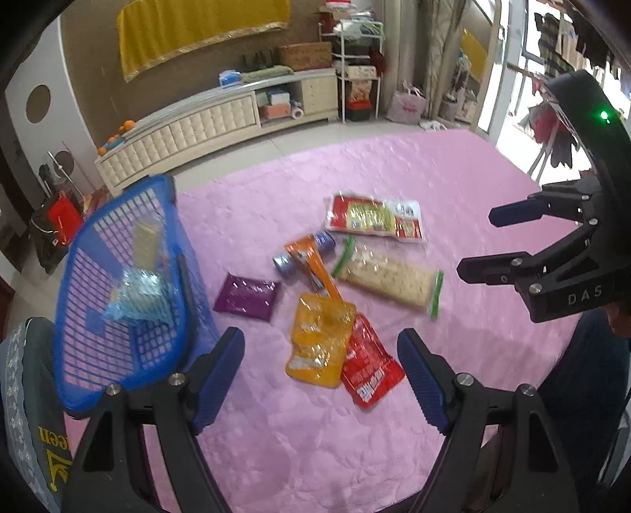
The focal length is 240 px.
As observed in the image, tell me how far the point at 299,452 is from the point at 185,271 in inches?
7.30

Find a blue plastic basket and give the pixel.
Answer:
(79,355)

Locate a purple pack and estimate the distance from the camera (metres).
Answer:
[247,296], 0.269 metres

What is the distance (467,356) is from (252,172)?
1.519ft

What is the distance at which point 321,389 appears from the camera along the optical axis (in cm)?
20.9

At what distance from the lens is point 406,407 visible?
0.628 ft

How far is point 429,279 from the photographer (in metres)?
0.27

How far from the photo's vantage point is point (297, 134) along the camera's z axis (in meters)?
1.43

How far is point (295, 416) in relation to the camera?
0.637ft

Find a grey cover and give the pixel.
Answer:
[28,414]

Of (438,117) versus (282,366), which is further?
(438,117)

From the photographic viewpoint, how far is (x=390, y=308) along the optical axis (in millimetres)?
258

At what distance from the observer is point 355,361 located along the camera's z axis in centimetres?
21.7

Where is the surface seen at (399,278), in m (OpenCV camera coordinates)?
(0.092, 0.016, 0.268)

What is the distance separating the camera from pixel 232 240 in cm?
33.1

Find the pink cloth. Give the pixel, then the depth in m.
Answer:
(413, 165), 0.430 m

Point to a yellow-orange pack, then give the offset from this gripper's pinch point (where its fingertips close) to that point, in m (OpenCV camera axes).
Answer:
(319, 343), offset (0.000, 0.041, 0.091)

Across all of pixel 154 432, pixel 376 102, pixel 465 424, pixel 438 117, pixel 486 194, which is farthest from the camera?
pixel 438 117

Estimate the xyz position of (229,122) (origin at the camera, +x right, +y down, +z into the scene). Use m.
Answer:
(-0.558, -0.881, 1.241)

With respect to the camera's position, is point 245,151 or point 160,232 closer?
point 160,232

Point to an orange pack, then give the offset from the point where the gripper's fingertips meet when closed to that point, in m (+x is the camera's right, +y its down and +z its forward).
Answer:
[312, 260], offset (-0.008, -0.038, 0.133)

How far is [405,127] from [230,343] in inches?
74.21

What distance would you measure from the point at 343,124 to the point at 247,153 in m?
0.72
